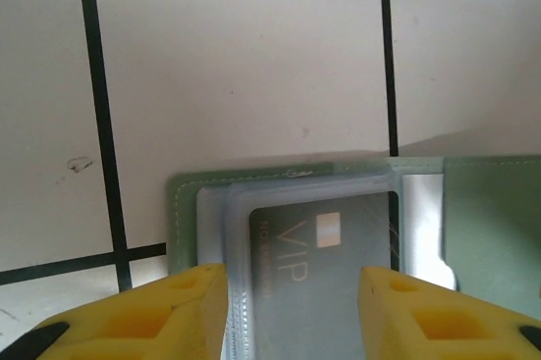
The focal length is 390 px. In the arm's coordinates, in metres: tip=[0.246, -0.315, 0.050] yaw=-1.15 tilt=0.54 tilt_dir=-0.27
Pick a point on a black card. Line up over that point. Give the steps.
Black card: at (314, 248)
Where the gripper would land: (260, 248)
Gap right in the image ≈ 0.018 m
Gap up in the image ≈ -0.001 m
Image right, in the arm's axes = (cos(yaw), sin(yaw)) = (cos(-1.15), sin(-1.15)) = (0.408, -0.913)
Image up, in the arm's axes = (-sin(yaw), cos(yaw)) = (0.913, 0.408)
Move = gap right × image right + gap up × image up = 0.018 × (0.408, -0.913) + (-0.001) × (0.913, 0.408) = (0.006, -0.017) m
Goal = tip + move = (0.246, -0.315) + (0.006, -0.017) = (0.252, -0.332) m
Length of the move = √(0.006² + (-0.017)²) = 0.018 m
Lined up before the move (within 0.02 m)? 0.018 < 0.02, so yes
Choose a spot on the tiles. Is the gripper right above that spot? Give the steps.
Tiles: at (242, 52)
Where the gripper would land: (260, 248)
Gap right in the image ≈ -0.003 m
Gap up in the image ≈ 0.063 m
Image right, in the arm's axes = (cos(yaw), sin(yaw)) = (cos(-1.15), sin(-1.15)) = (0.408, -0.913)
Image up, in the arm's axes = (-sin(yaw), cos(yaw)) = (0.913, 0.408)
Move = gap right × image right + gap up × image up = -0.003 × (0.408, -0.913) + 0.063 × (0.913, 0.408) = (0.056, 0.028) m
Goal = tip + move = (0.246, -0.315) + (0.056, 0.028) = (0.302, -0.287) m
Length of the move = √(0.056² + 0.028²) = 0.063 m
Lined up (within 0.02 m)? 0.063 ≥ 0.02, so no
